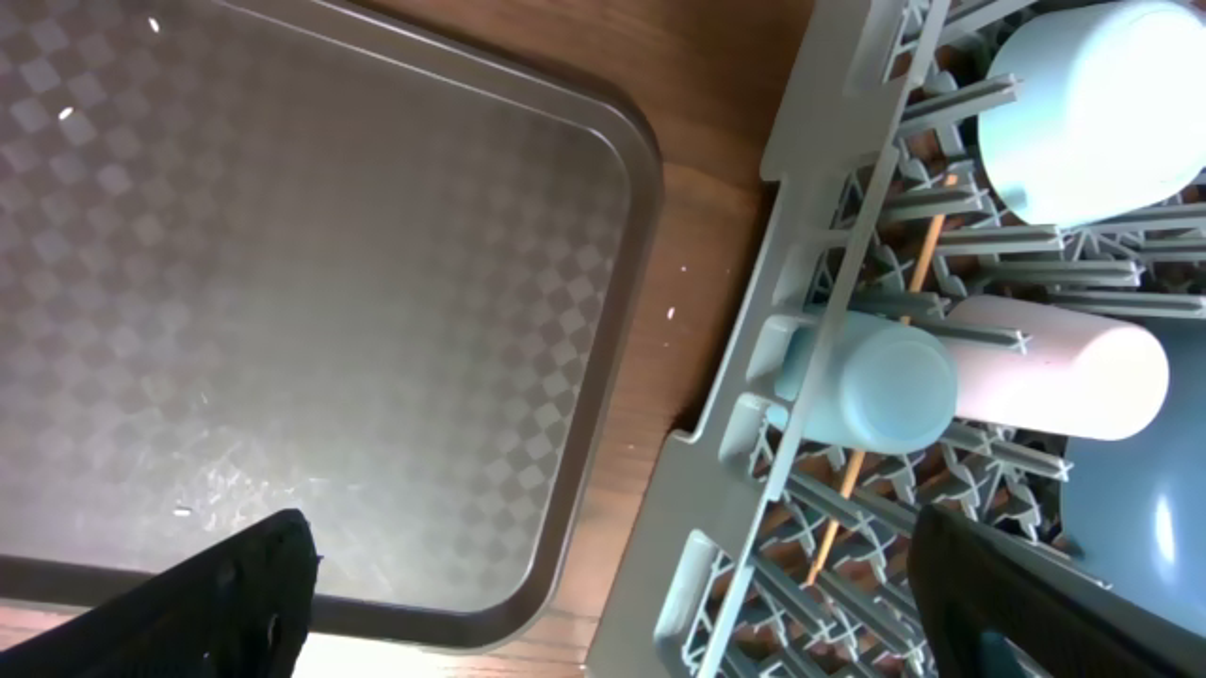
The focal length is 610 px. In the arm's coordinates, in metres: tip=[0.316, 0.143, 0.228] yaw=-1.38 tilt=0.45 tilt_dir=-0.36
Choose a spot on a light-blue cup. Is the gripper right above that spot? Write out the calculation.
Light-blue cup: pixel (880, 411)
Spot straight below the gripper: (490, 379)
Offset right in the picture ≈ 0.160 m
Offset up in the picture ≈ -0.005 m
Picture right, in the arm's axes = (cos(yaw), sin(yaw)) = (cos(-1.38), sin(-1.38)) = (0.190, -0.982)
Picture up, in the arm's axes = (-sin(yaw), cos(yaw)) = (0.982, 0.190)
Move = offset right × picture right + offset up × picture up = 0.160 × (0.190, -0.982) + (-0.005) × (0.982, 0.190) = (0.025, -0.158) m
New position = tip + move = (0.316, 0.143) + (0.025, -0.158) = (0.341, -0.015) m
Distance to move = √(0.025² + (-0.158)²) = 0.160 m
Lined up (within 0.02 m)? 0.160 ≥ 0.02, so no
